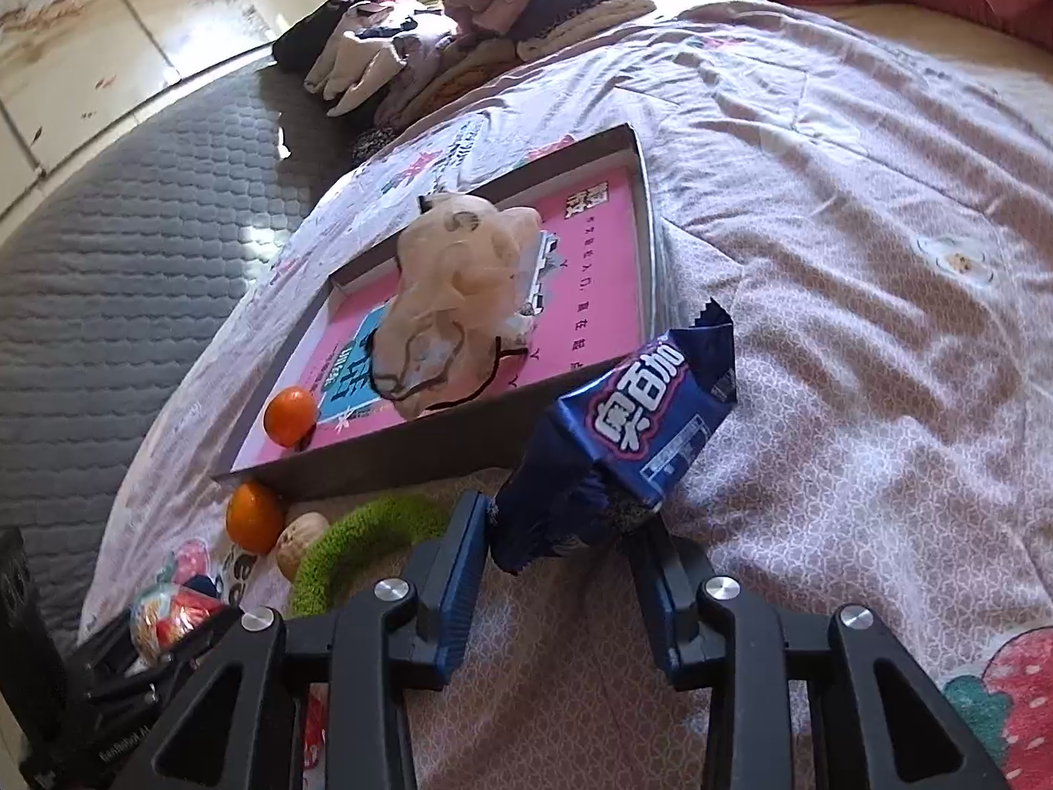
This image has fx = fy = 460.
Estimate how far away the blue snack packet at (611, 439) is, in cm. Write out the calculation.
Real size ≈ 2.6 cm
Edge pixels: (579, 389), (656, 509)
Apparent size = √((656 − 579)² + (509 − 389)²) = 143 px
Depth = focal length × real size / apparent size = 460 × 2.6 / 143 = 8.4 cm
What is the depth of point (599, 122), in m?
0.377
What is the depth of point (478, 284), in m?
0.140
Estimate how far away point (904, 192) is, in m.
0.150
